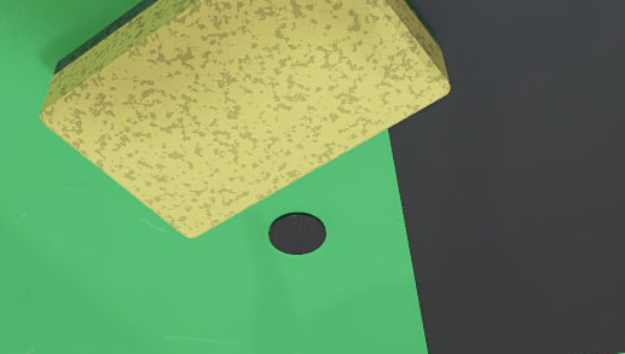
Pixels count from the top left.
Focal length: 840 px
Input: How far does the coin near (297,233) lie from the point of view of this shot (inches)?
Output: 11.8 inches
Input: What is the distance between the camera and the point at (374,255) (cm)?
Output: 31.3 centimeters
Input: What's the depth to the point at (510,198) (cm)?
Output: 29.4 centimeters
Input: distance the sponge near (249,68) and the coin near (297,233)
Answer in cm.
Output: 9.4 centimeters
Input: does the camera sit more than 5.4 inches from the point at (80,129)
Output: yes
